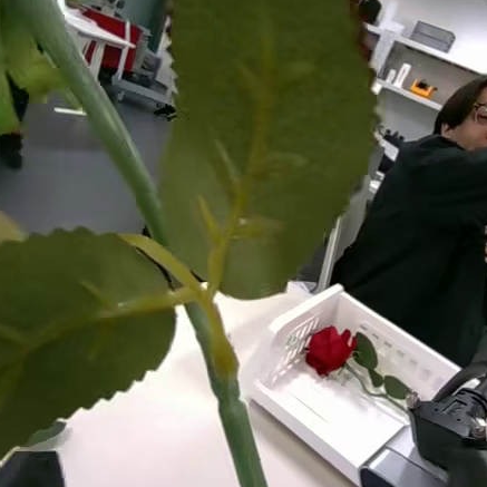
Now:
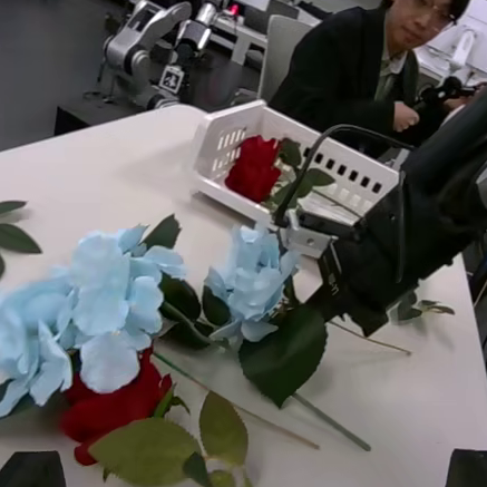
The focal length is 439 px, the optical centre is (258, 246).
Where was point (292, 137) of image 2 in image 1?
[368, 331]
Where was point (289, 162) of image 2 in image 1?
[364, 364]
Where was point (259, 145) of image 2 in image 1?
[331, 339]
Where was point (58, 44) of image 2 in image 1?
[159, 157]
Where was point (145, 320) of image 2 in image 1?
out of view
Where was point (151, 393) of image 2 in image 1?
out of view
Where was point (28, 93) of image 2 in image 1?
[123, 202]
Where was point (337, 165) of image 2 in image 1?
[417, 368]
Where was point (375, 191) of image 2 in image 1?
hidden
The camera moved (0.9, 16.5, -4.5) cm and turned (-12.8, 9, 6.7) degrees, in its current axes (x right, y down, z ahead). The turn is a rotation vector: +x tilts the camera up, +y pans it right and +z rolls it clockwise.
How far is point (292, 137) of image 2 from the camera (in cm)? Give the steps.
Match in image 1: (368, 331)
Lens distortion: small
Without the rotation = (368, 331) rotated by (12.8, -9, -6.7) degrees = (299, 222)
Parallax in y = 222 - 137 = 85 px
Pixels from centre = 222 - 246 = -24 px
Depth = (focal length * move down - pixels from centre * move ahead) / parallax = (439 * 16.5 - (-24) * (-4.5)) / 85 = (7243.5 - 108) / 85 = 7135.5 / 85 = 83.9 cm
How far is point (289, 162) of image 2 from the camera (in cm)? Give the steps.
Match in image 1: (364, 364)
Lens distortion: small
Without the rotation = (364, 364) rotated by (12.8, -9, -6.7) degrees = (298, 253)
Parallax in y = 253 - 162 = 91 px
Pixels from centre = 253 - 246 = 7 px
Depth = (focal length * move down - pixels from centre * move ahead) / parallax = (439 * 16.5 - 7 * (-4.5)) / 91 = (7243.5 - (-31.5)) / 91 = 7275 / 91 = 79.9 cm
